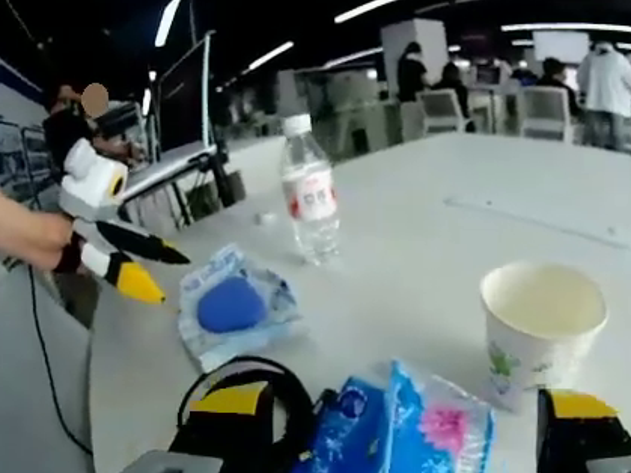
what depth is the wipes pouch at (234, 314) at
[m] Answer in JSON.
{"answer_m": 0.316}
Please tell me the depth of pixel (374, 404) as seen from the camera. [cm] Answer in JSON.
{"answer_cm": 18.2}
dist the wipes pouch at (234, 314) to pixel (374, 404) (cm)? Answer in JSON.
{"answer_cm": 18.2}
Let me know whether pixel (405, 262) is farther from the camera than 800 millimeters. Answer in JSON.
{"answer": false}
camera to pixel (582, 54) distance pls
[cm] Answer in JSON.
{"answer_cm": 184.5}
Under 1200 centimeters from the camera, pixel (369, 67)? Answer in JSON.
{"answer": true}
